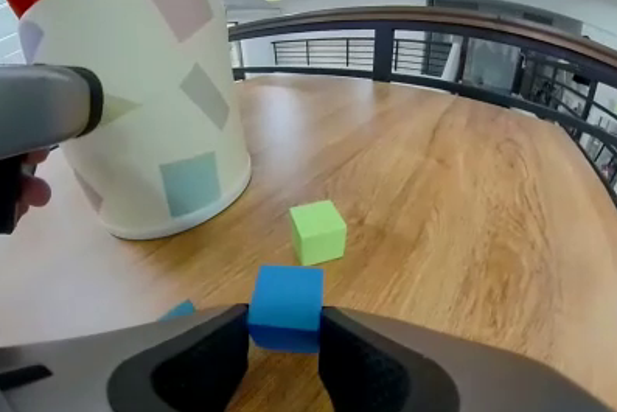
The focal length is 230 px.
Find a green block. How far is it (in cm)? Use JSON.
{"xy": [319, 232], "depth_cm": 14.0}
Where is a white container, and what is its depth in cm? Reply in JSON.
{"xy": [151, 101], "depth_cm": 13.9}
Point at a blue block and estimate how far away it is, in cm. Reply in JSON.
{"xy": [286, 300], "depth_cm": 9.6}
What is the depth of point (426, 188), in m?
0.218
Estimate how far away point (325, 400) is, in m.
0.092
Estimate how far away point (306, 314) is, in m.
0.093
